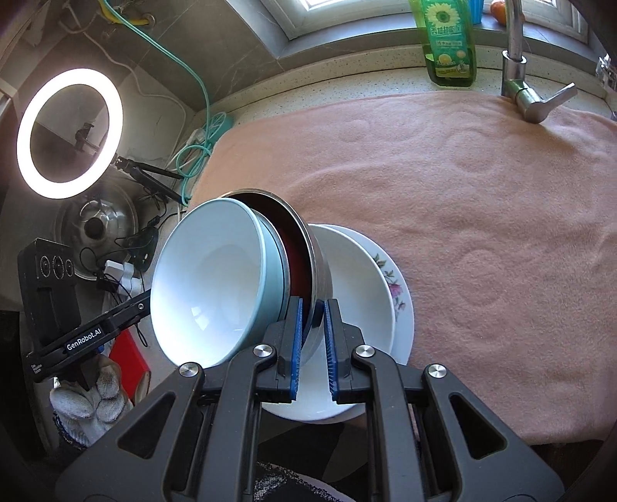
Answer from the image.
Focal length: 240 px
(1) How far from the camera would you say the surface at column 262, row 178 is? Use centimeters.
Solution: It's about 33.9 centimeters away.
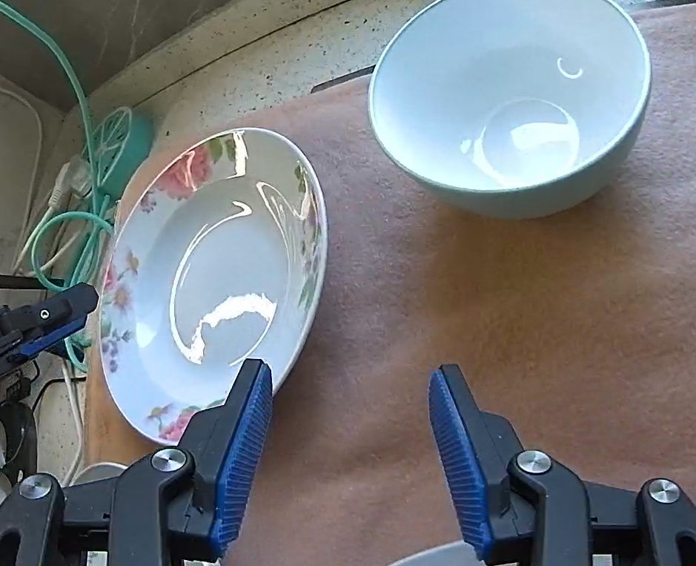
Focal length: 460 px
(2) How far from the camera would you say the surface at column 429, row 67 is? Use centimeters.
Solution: It's about 17.5 centimeters away.
